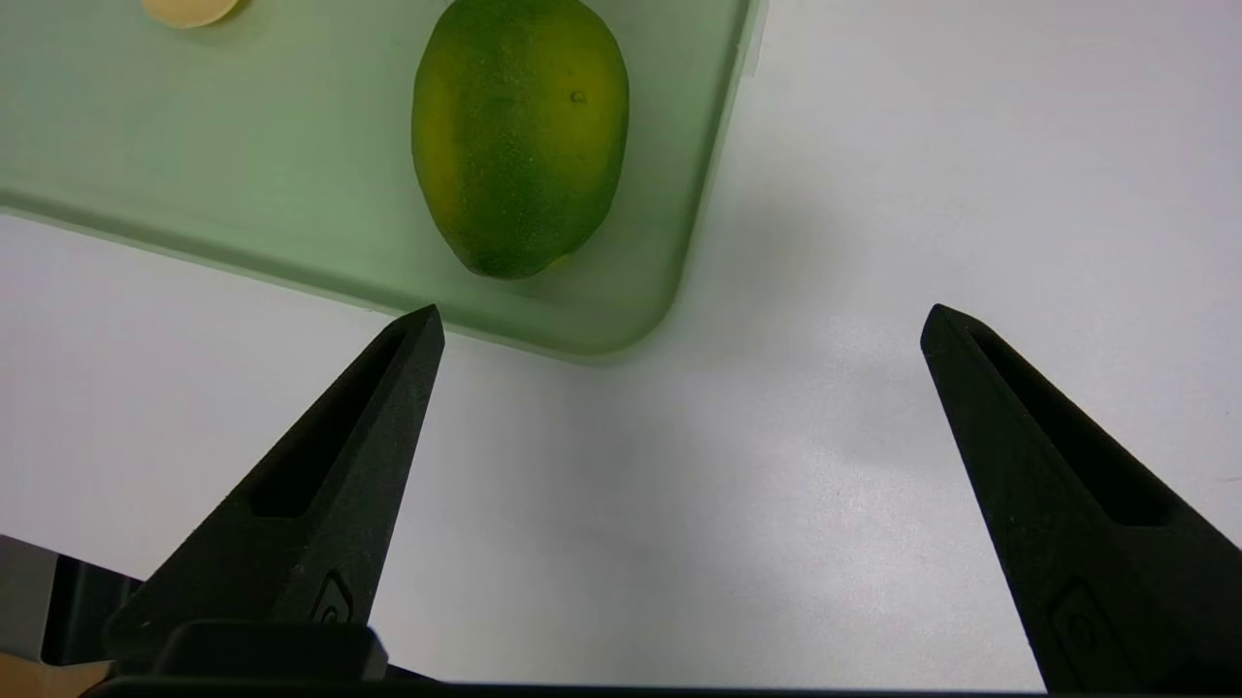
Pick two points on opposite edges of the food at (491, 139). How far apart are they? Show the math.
Physical span ≈ 5.8 cm
Edge pixels: (412, 139), (625, 139)
Span in pixels = 625 - 412 = 213 px
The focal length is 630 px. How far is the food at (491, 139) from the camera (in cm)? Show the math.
Depth = focal length · physical span / span in pixels = 630 · 5.8 / 213 = 17.2 cm
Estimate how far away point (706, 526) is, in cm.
23.2
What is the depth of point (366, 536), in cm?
8.5
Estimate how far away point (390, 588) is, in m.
0.252
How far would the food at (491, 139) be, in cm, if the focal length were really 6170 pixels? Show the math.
Depth = focal length · physical span / span in pixels = 6170 · 5.8 / 213 = 168.0 cm
